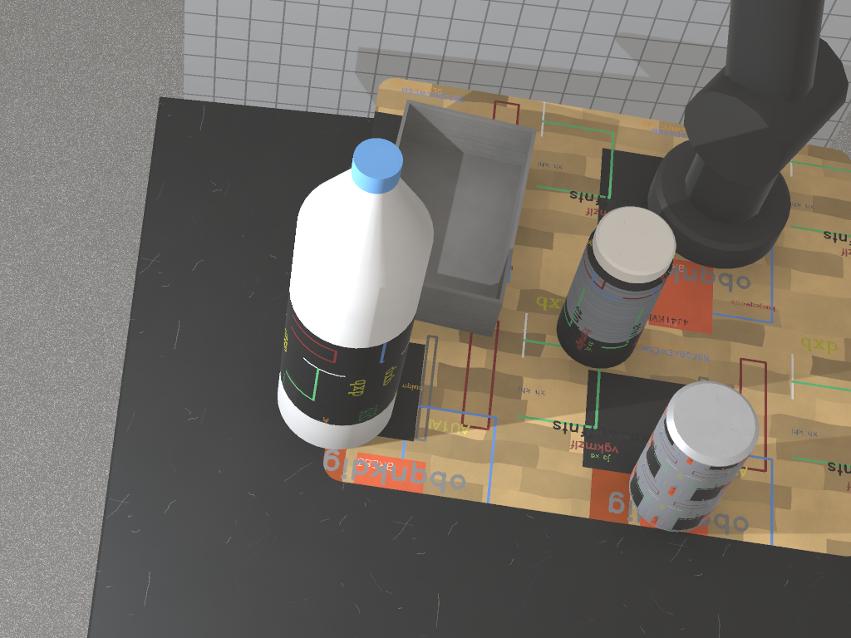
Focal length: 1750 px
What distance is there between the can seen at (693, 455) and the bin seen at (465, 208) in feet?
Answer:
Approximately 1.1 feet.
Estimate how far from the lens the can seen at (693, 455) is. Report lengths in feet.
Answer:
Approximately 3.9 feet.
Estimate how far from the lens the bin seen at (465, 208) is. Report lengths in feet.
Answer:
Approximately 4.6 feet.
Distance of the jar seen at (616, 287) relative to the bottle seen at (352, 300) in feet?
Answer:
Approximately 0.8 feet.
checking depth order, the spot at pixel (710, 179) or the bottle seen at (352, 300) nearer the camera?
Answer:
The bottle seen at (352, 300).
